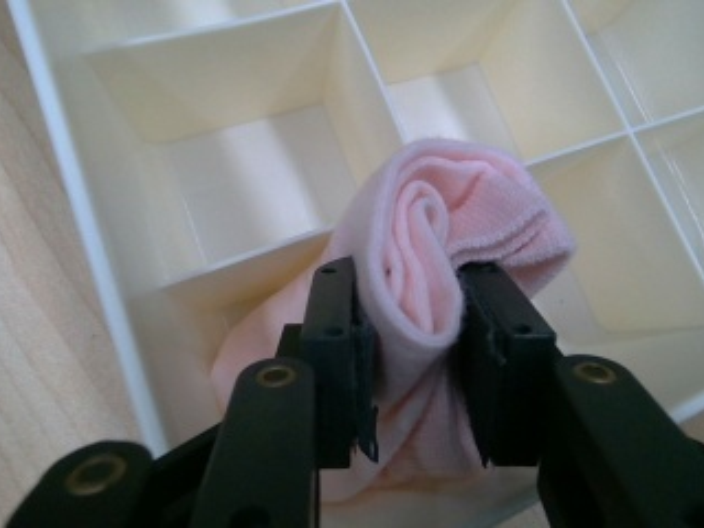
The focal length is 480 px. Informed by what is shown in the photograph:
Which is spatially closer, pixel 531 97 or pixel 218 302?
pixel 218 302

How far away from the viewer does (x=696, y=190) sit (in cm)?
17.9

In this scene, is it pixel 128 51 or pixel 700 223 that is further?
pixel 700 223

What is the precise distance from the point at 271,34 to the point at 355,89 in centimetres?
2.8

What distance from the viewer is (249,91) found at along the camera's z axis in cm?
14.6

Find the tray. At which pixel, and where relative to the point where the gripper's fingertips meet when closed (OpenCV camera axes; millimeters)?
[75, 174], offset (-54, -20, -39)

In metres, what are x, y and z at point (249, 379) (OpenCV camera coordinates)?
(-0.014, 0.016, 0.065)

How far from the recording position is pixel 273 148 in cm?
16.2

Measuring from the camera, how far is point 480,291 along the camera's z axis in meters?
0.08

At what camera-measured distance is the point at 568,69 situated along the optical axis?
149 millimetres

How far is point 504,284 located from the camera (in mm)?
83

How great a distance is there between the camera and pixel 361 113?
0.14m

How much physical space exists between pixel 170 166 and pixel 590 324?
15.3cm

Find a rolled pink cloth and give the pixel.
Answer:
(436,236)

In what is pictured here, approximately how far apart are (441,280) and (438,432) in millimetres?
27

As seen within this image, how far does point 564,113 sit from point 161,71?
0.12m

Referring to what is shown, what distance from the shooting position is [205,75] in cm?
13.3

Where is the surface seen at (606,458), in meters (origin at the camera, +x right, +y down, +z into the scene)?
(0.027, 0.021, 0.050)

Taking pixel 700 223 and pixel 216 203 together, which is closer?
pixel 216 203
